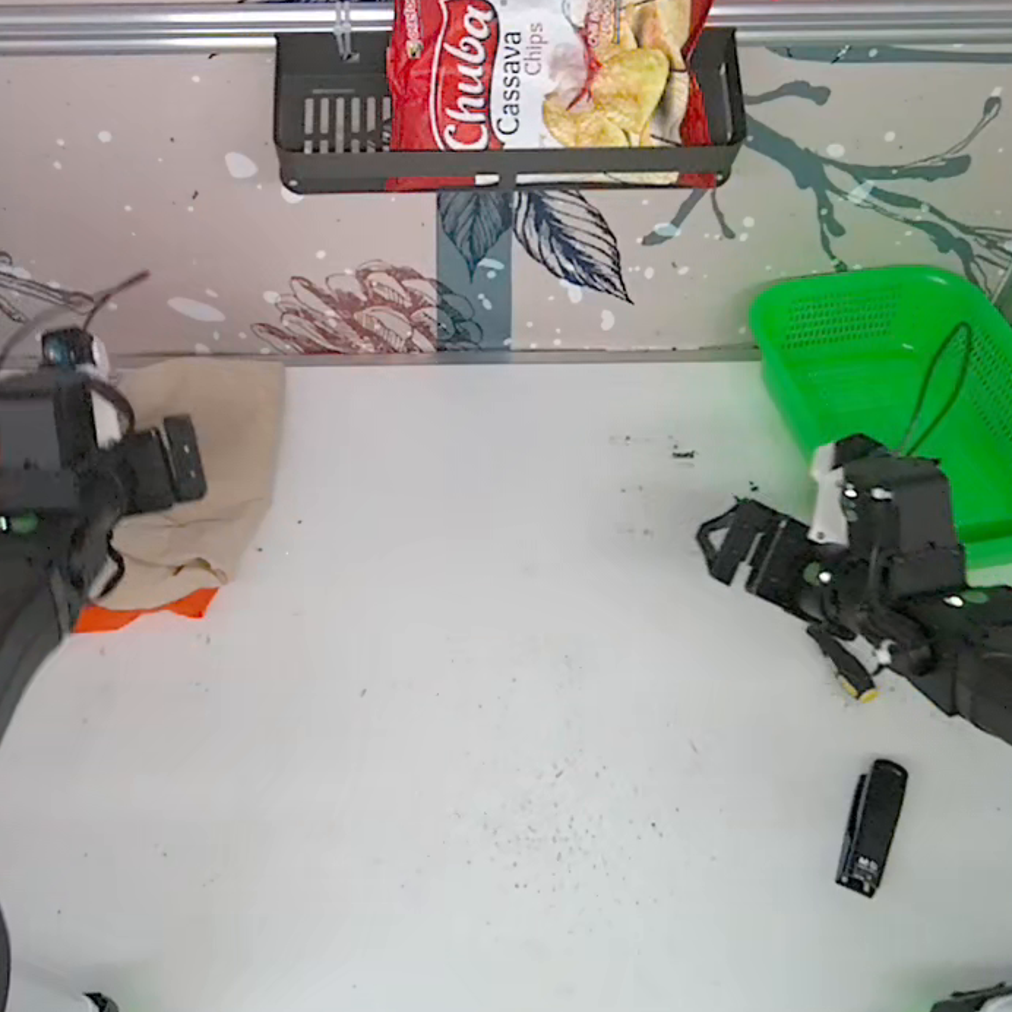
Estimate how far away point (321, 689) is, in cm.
97.0
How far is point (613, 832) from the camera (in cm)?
88.3
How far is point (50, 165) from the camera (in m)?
1.085
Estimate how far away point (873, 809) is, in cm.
85.6
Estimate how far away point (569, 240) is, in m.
1.176
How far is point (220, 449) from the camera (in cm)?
110.9
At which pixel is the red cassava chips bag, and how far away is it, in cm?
(496, 79), 89.3 cm
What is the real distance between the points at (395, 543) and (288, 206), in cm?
38.0
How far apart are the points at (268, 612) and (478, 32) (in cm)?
55.6
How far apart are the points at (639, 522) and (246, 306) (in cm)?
50.9
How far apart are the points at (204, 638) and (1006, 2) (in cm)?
92.4
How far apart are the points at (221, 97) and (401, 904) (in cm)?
74.2
